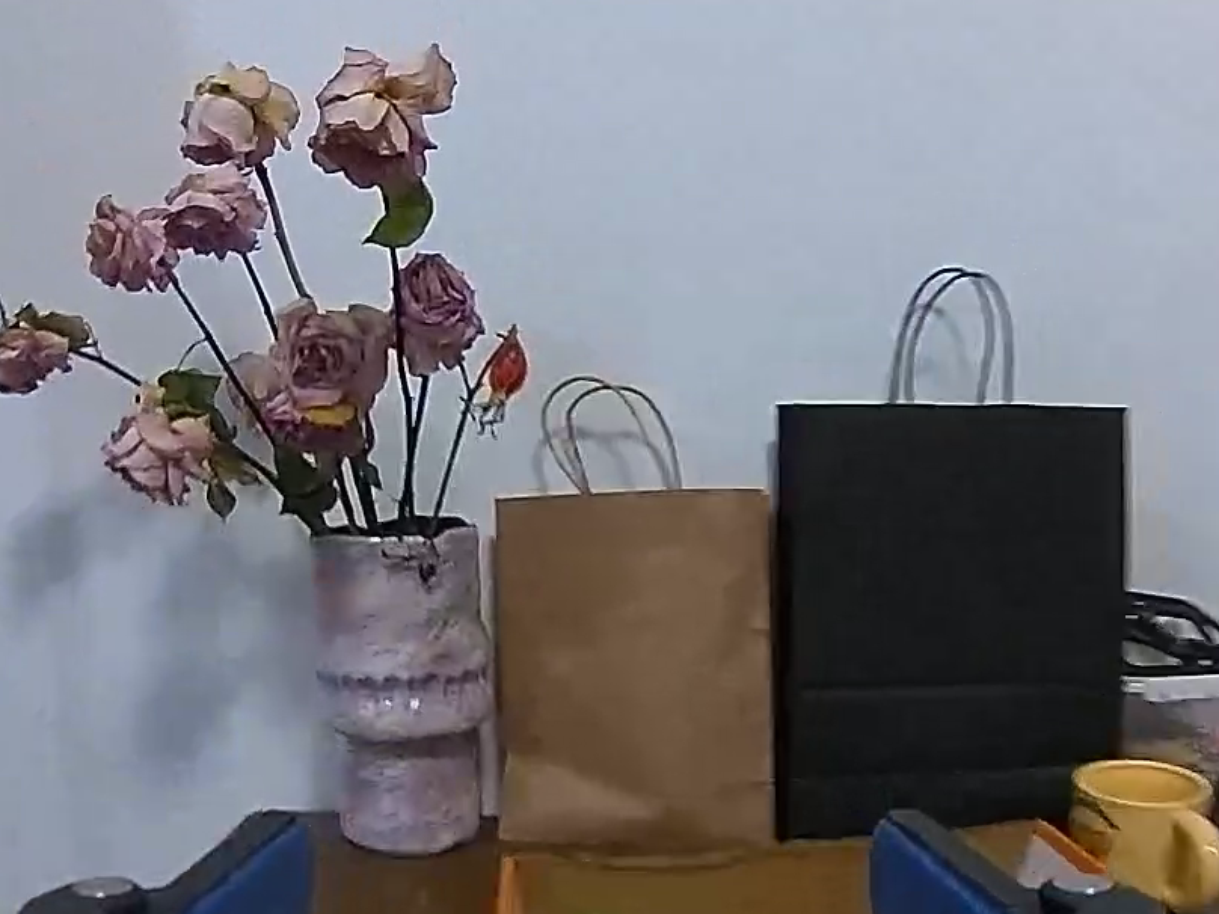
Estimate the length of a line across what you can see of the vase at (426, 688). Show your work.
Real size ≈ 12.0 cm
Edges: (326, 698), (489, 683)
Size in pixels = √((489 − 326)² + (698 − 683)²) = 164 px
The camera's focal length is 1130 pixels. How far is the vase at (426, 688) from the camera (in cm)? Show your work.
Depth = focal length × real size / size in pixels = 1130 × 12.0 / 164 = 82.7 cm
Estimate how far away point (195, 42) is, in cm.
86.0
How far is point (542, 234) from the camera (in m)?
0.866
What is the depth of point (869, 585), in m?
0.779
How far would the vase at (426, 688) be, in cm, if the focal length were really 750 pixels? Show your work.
Depth = focal length × real size / size in pixels = 750 × 12.0 / 164 = 54.9 cm
